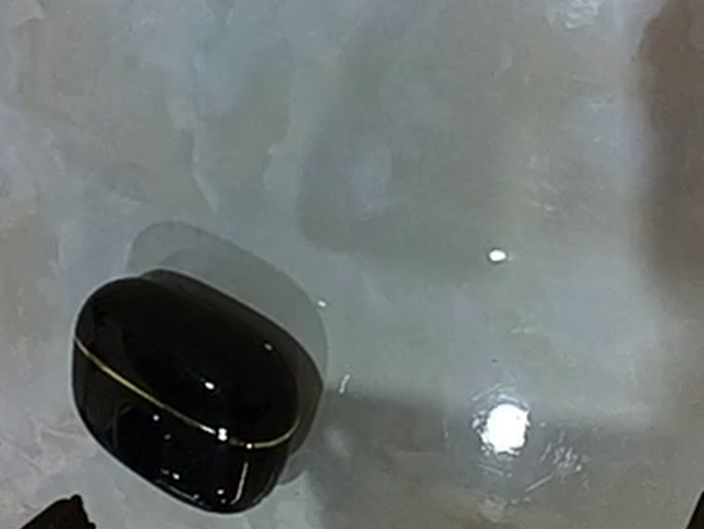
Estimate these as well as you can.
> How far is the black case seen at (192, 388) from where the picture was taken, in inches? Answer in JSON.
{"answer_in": 5.2}
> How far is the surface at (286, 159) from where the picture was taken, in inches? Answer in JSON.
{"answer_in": 5.3}
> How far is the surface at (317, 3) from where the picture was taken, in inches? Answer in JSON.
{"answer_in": 4.8}
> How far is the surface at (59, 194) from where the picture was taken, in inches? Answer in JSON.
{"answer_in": 6.5}
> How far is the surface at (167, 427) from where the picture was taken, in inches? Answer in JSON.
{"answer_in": 5.4}
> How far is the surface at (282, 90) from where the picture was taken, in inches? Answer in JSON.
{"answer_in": 5.1}
